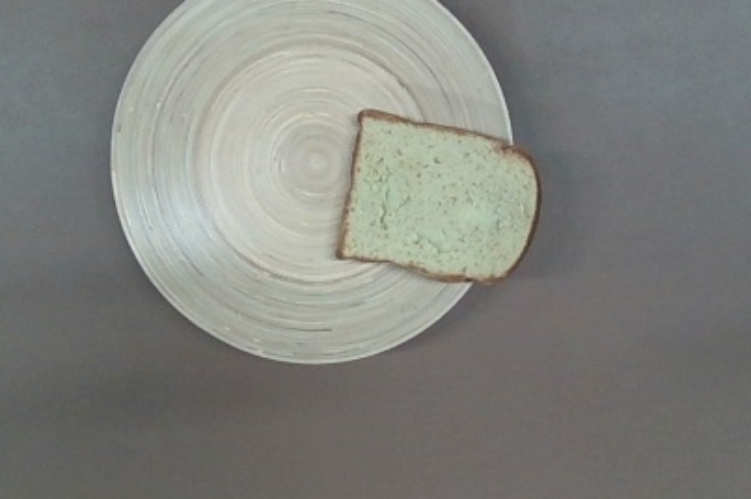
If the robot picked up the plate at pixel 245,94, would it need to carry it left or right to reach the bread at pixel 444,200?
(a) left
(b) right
b
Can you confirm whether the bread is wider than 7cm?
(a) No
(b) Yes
b
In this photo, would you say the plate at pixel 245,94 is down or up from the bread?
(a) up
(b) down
a
